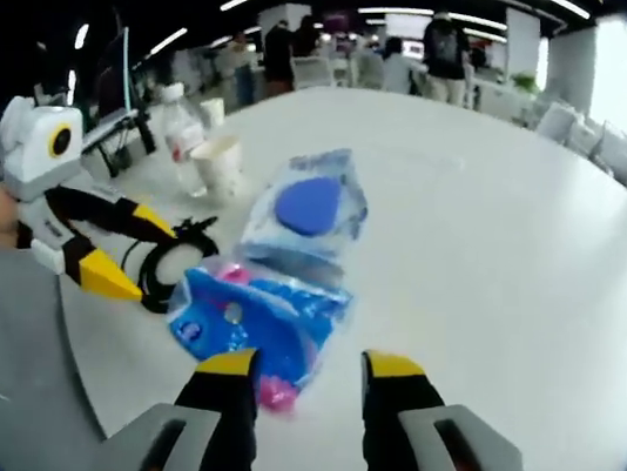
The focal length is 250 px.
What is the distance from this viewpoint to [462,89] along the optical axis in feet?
6.255

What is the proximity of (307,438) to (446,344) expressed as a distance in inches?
4.87

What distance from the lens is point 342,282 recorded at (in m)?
0.211

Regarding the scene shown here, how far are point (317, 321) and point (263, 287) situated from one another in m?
0.064

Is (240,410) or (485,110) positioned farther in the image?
(485,110)

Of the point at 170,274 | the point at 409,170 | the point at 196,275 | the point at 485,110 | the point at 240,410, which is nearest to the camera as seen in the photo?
the point at 240,410

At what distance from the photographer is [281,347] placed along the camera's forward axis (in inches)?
6.21

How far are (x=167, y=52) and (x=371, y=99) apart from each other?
5228mm

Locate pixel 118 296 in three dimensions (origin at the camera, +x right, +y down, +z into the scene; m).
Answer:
(-0.124, 0.038, 0.119)

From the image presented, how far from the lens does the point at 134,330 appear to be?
185 mm

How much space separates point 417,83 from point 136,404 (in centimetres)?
336.5

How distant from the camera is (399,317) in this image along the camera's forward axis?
0.185m

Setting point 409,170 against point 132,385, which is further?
point 409,170

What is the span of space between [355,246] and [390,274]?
48 millimetres

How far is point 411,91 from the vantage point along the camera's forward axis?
2528mm

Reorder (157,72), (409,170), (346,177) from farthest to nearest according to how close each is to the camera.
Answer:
(157,72), (409,170), (346,177)

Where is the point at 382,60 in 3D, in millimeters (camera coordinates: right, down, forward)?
(811, -2052, 2311)

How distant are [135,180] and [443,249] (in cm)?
61.3

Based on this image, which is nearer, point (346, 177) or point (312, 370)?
point (312, 370)

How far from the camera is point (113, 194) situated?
17.4 centimetres

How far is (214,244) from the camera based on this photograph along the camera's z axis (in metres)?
0.255

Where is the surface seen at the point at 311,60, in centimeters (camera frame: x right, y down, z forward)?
(-0.9, -197.2, 230.3)

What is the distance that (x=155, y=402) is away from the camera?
13.5 centimetres
